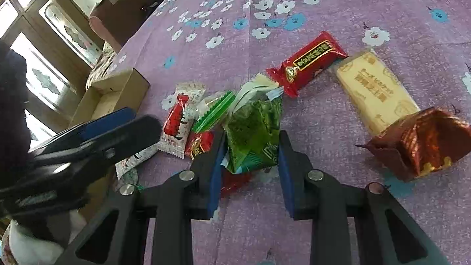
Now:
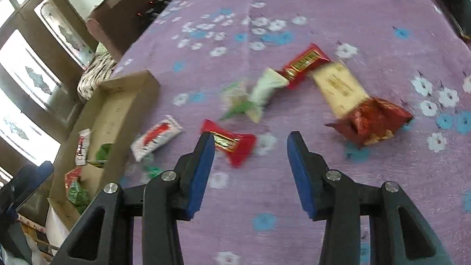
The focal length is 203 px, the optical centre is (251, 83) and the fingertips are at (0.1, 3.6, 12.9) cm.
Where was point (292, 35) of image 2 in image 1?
[304, 18]
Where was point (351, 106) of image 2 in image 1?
[393, 118]
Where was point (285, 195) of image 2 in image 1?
[293, 241]
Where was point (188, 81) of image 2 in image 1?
[179, 79]
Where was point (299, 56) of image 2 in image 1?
[305, 49]
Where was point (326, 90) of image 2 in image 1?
[355, 92]
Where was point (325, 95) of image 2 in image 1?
[354, 99]
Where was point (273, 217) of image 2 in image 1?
out of view
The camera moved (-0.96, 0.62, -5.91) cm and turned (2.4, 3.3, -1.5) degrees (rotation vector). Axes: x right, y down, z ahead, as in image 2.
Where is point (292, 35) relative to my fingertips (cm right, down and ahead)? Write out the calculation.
In image 1: (304, 18)
Lens distortion: small
Without the rotation = (304, 18) rotated by (-2.4, -3.3, 1.5) degrees = (293, 29)
Parallax in y = 29 - 35 = -6 px, too small to triangulate
Estimated depth ≈ 27.2 cm
Right of the camera ≈ 5.7 cm
Down from the camera ≈ -6.7 cm
Offset = (right, down, depth) - fingertips = (5.7, -6.7, 27.2) - (0.1, 3.6, 12.9) = (5.6, -10.3, 14.3) cm
Would closing now pinch that exact spot? no
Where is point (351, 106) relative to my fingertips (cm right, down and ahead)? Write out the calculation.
In image 1: (393, 118)
Lens distortion: too large to triangulate
Estimated depth ≈ 16.4 cm
Right of the camera ≈ 8.9 cm
Down from the camera ≈ 2.0 cm
Offset = (right, down, depth) - fingertips = (8.9, 2.0, 16.4) - (0.1, 3.6, 12.9) = (8.8, -1.6, 3.5) cm
Would closing now pinch that exact spot? no
